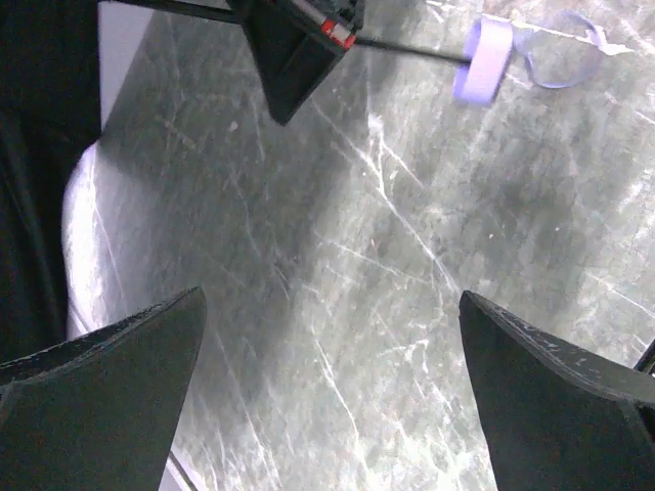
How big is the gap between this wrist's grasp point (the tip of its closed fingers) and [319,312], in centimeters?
24.9

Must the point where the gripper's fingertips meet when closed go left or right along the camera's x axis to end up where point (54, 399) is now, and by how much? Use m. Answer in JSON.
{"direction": "left", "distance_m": 0.047}

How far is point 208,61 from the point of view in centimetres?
54.8

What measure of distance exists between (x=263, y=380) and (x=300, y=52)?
291 millimetres

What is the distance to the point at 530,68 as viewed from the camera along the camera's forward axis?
0.32 metres

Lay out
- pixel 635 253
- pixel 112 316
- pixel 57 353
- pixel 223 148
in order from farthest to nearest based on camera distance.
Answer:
pixel 112 316
pixel 223 148
pixel 635 253
pixel 57 353

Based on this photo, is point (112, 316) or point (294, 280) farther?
point (112, 316)

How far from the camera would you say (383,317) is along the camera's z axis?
35.8 cm

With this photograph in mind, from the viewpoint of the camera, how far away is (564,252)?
0.29m

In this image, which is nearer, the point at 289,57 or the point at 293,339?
the point at 289,57

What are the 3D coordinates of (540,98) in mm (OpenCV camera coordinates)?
(154, -106, 310)

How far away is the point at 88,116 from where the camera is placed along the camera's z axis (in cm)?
66.4

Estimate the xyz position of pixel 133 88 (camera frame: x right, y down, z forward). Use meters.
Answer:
(-0.275, -0.224, 0.641)

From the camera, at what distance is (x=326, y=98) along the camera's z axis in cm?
42.8

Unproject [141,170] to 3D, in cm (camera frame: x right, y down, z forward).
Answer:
(-24.5, -9.9, 59.6)

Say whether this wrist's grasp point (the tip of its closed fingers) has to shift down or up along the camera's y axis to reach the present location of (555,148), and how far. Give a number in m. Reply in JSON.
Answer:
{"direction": "up", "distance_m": 0.086}

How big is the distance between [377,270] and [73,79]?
1.785 feet

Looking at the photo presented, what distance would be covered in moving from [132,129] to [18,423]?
629mm

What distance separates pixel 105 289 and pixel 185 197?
0.19 metres

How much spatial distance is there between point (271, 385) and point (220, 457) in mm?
99

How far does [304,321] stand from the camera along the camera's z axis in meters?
0.40

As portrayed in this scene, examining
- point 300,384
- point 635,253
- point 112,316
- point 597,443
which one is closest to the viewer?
point 597,443

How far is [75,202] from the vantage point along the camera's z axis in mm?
689

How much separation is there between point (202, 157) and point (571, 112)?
39.0 cm

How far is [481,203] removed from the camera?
0.32m

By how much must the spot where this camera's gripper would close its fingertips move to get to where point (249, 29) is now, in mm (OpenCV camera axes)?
(-48, -148, 116)

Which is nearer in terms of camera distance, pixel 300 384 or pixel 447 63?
pixel 447 63
